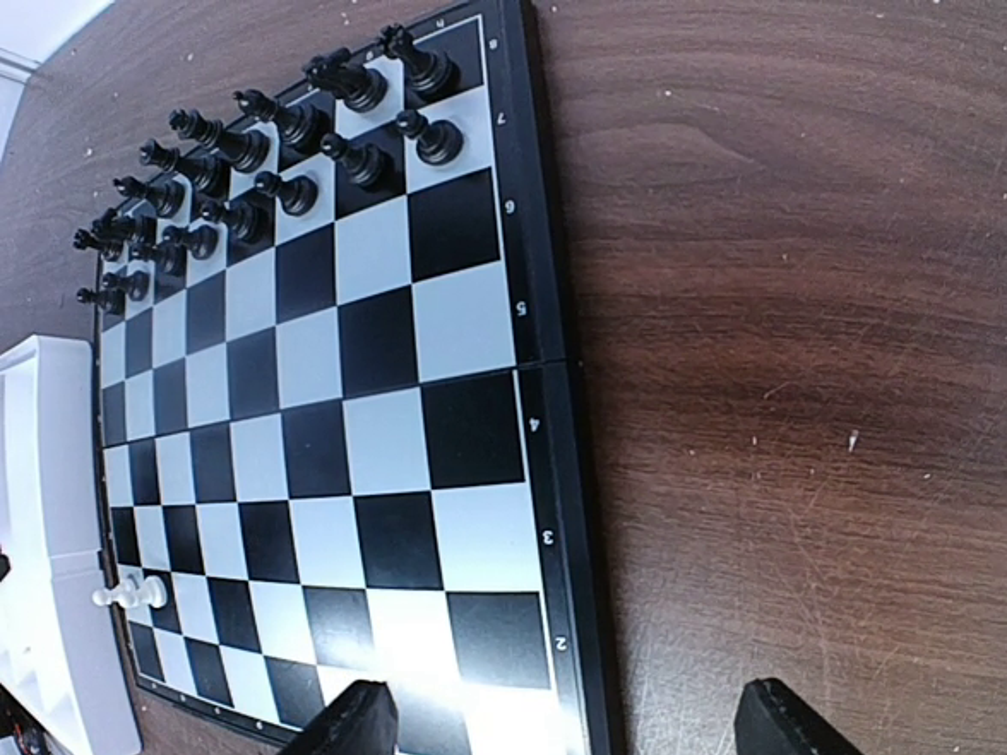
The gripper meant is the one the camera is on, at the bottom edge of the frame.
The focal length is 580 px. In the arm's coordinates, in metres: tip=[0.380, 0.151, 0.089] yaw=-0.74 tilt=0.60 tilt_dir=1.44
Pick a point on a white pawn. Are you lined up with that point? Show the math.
White pawn: at (124, 594)
Spot straight below the gripper: (659, 606)
Offset right in the image ≈ -0.262 m
Offset up in the image ≈ -0.029 m, ignoring height (the point only appears above the landing spot because of the viewpoint)
Image right, in the arm's axes = (cos(yaw), sin(yaw)) = (cos(-0.74), sin(-0.74)) = (0.738, -0.674)
Image up, in the arm's axes = (-sin(yaw), cos(yaw)) = (0.674, 0.738)
Move = offset right × image right + offset up × image up = -0.262 × (0.738, -0.674) + (-0.029) × (0.674, 0.738) = (-0.213, 0.155) m
Target = tip + move = (0.380, 0.151) + (-0.213, 0.155) = (0.167, 0.306) m
Distance to move = √((-0.213)² + 0.155²) = 0.263 m
Lined up (within 0.02 m)? 0.263 ≥ 0.02, so no
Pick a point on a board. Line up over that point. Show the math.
Board: at (348, 478)
Spot straight below the gripper: (659, 606)
Offset right in the image ≈ -0.099 m
Offset up in the image ≈ 0.038 m
Image right, in the arm's axes = (cos(yaw), sin(yaw)) = (cos(-0.74), sin(-0.74)) = (0.738, -0.674)
Image up, in the arm's axes = (-sin(yaw), cos(yaw)) = (0.674, 0.738)
Move = offset right × image right + offset up × image up = -0.099 × (0.738, -0.674) + 0.038 × (0.674, 0.738) = (-0.047, 0.095) m
Target = tip + move = (0.380, 0.151) + (-0.047, 0.095) = (0.333, 0.246) m
Distance to move = √((-0.047)² + 0.095²) = 0.106 m
Already lined up (within 0.02 m)? 0.106 ≥ 0.02, so no
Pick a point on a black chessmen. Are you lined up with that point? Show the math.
Black chessmen: at (439, 141)
Spot straight below the gripper: (659, 606)
Offset right in the image ≈ -0.058 m
Offset up in the image ≈ 0.143 m
Image right, in the arm's axes = (cos(yaw), sin(yaw)) = (cos(-0.74), sin(-0.74)) = (0.738, -0.674)
Image up, in the arm's axes = (-sin(yaw), cos(yaw)) = (0.674, 0.738)
Move = offset right × image right + offset up × image up = -0.058 × (0.738, -0.674) + 0.143 × (0.674, 0.738) = (0.054, 0.145) m
Target = tip + move = (0.380, 0.151) + (0.054, 0.145) = (0.434, 0.296) m
Distance to move = √(0.054² + 0.145²) = 0.155 m
Lined up (within 0.02 m)? 0.155 ≥ 0.02, so no
